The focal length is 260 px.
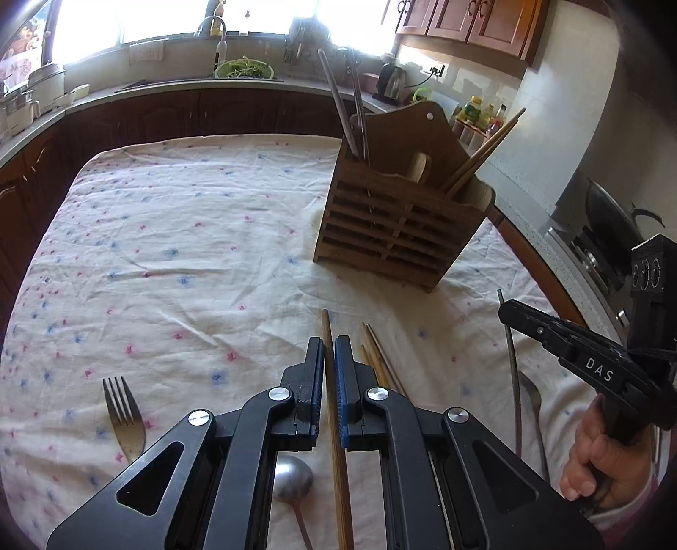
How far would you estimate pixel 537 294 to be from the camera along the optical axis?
34.4 centimetres

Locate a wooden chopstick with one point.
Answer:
(326, 325)

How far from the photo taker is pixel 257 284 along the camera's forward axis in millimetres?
236

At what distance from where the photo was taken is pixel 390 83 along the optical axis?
3.396ft

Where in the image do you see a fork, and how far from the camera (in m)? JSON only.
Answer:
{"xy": [122, 414], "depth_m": 0.124}

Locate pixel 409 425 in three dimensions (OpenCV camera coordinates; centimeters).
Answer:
(2.3, 4.0, 5.9)

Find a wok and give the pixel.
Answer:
(609, 220)

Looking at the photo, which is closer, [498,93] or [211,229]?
[211,229]

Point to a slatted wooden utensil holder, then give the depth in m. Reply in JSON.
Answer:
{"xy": [398, 228], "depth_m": 0.232}

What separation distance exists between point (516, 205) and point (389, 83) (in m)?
0.989

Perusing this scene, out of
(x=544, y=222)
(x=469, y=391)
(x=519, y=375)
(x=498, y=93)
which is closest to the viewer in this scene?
(x=469, y=391)

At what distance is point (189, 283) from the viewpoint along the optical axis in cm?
21.7

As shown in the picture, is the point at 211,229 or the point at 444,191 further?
the point at 211,229

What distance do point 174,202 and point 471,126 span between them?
111.6 cm

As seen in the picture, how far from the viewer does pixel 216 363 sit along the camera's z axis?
17.7cm

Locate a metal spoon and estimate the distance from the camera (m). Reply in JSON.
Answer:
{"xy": [292, 477], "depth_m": 0.134}

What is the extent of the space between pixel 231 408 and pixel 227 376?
0.024 m

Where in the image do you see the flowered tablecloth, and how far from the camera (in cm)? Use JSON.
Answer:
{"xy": [169, 253], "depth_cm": 23.2}

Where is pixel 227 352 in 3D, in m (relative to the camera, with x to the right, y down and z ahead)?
(-0.075, 0.057, 0.186)

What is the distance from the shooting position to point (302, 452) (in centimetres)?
15.0

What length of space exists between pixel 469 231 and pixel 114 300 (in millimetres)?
340

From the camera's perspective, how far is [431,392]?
20.1 centimetres

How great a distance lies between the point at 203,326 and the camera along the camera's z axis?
193 millimetres
